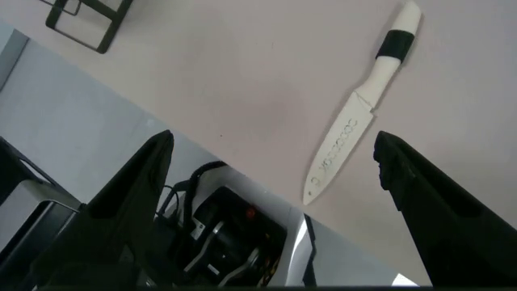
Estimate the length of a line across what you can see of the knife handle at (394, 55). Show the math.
Physical size ≈ 2.2 cm
Edge pixels: (380, 48), (402, 60)
Apparent size = √((402 − 380)² + (60 − 48)²) = 25 px
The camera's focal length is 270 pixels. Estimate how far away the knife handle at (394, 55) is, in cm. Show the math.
Distance = focal length × physical size ÷ apparent size = 270 × 2.2 ÷ 25 = 23.8 cm
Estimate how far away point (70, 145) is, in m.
1.432
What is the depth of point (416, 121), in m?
0.234
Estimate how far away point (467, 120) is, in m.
0.224
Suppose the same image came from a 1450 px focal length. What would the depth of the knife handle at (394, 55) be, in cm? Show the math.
Distance = focal length × physical size ÷ apparent size = 1450 × 2.2 ÷ 25 = 127.6 cm
